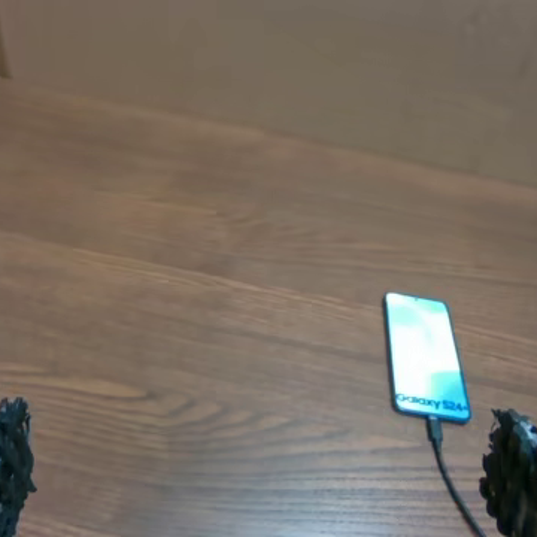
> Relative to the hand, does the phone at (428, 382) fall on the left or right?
Right.
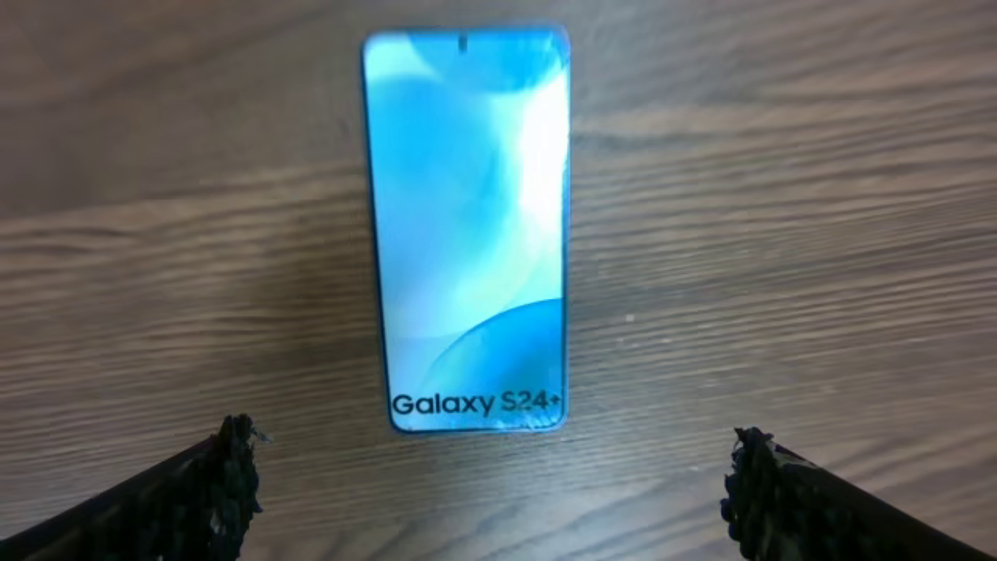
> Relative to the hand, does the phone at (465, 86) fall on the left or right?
Left.
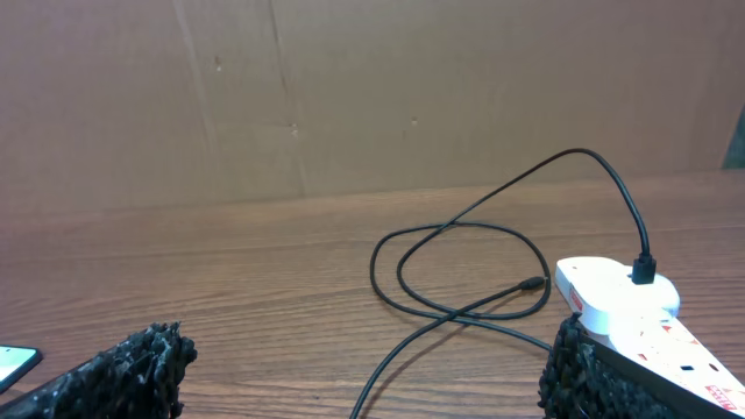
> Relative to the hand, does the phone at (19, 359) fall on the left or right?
Left.
